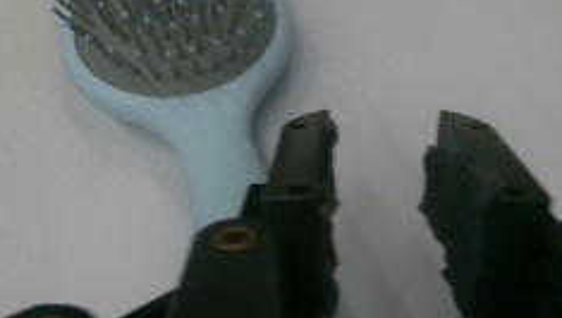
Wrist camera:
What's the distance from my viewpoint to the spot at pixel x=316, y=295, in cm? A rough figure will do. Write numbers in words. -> eight centimetres
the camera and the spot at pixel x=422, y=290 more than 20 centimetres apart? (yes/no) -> no
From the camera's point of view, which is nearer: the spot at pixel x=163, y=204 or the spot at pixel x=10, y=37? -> the spot at pixel x=163, y=204
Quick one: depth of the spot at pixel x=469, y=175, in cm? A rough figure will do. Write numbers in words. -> eight centimetres
